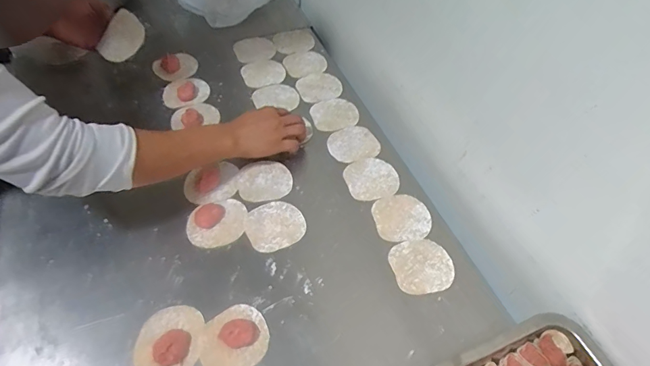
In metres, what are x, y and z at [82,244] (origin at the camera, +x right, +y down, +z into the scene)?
(-0.343, 0.087, 0.589)

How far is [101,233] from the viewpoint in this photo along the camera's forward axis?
0.599 meters

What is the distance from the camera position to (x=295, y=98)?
2.535 feet

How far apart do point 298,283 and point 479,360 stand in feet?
0.768

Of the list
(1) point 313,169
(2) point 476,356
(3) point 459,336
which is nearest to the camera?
(2) point 476,356

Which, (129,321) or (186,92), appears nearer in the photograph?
(129,321)

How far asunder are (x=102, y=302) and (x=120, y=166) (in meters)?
0.184

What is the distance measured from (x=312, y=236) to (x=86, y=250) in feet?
1.035

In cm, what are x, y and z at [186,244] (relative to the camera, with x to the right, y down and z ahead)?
(-19.3, 8.5, 58.2)

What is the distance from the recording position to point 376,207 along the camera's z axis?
0.629 meters

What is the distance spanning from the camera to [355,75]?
76.5 cm

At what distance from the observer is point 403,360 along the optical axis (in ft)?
1.639

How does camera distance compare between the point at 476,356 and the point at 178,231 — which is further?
the point at 178,231

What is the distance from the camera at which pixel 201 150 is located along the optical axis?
23.07 inches

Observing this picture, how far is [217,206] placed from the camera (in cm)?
61.3

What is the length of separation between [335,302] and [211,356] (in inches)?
6.43

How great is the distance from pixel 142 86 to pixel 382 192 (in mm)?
553

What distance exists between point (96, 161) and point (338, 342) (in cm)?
35.0

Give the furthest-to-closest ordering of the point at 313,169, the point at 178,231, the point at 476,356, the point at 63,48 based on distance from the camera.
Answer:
the point at 63,48 > the point at 313,169 > the point at 178,231 > the point at 476,356

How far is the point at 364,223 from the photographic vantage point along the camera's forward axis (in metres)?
0.608

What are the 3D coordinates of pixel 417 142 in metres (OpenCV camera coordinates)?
(0.155, -0.068, 0.697)

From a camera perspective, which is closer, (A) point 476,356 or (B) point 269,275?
(A) point 476,356

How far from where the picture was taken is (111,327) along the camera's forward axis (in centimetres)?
51.5
